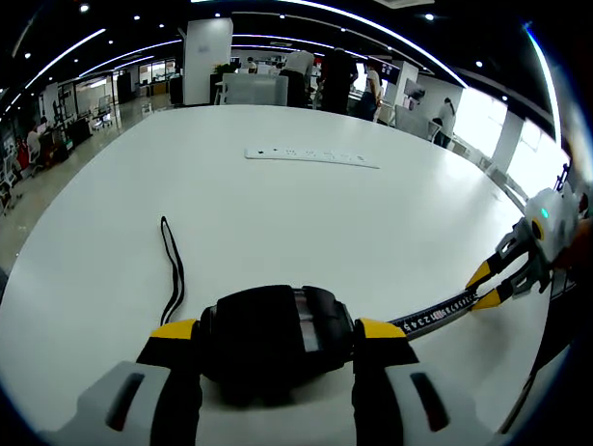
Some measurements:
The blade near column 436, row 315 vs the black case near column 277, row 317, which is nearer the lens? black case
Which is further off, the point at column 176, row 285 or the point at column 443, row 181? point at column 443, row 181
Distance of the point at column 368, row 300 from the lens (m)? 0.176
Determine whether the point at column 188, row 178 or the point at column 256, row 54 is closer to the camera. point at column 188, row 178
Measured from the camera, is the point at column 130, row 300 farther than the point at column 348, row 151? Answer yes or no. No.
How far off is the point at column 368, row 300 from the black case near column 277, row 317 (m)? 0.129
